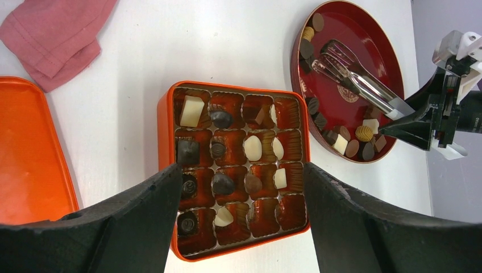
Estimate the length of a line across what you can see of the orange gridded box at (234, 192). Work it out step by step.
Real span ≈ 18.3 cm
Edge pixels: (231, 86), (236, 250)
Apparent span = √((236 - 231)² + (250 - 86)²) = 164 px
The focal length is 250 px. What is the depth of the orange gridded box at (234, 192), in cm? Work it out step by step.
Distance from the camera = focal length · real span / apparent span = 250 · 18.3 / 164 = 27.9 cm
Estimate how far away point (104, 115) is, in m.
0.261
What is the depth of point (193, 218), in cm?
27.8
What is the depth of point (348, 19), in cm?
48.1
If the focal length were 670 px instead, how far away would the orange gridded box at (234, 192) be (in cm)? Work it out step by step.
Distance from the camera = focal length · real span / apparent span = 670 · 18.3 / 164 = 74.8 cm
